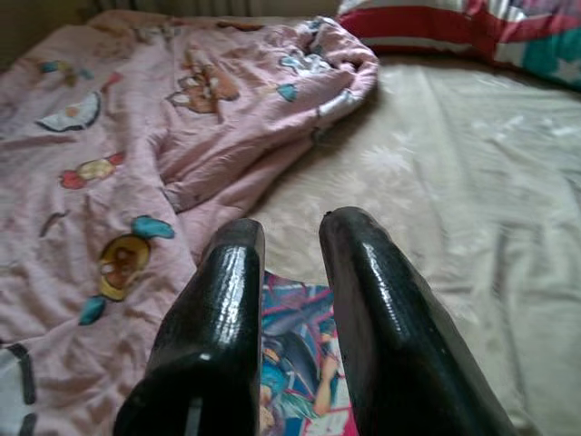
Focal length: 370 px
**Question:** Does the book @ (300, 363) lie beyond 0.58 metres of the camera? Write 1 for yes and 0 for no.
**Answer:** 0

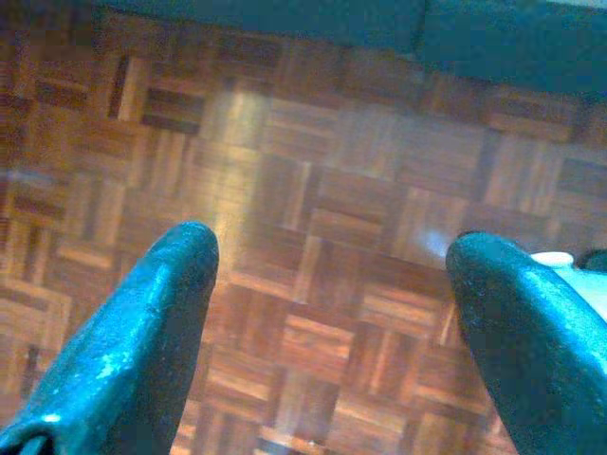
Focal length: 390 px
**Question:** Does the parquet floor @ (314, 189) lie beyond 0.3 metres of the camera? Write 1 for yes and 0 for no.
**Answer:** 1

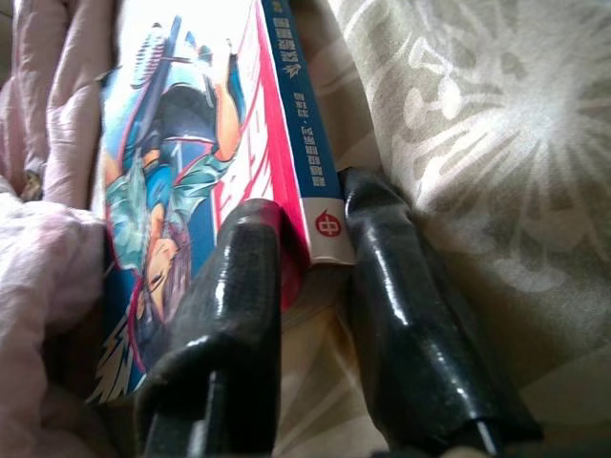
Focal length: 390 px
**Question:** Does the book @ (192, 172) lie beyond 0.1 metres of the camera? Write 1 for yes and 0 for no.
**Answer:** 1

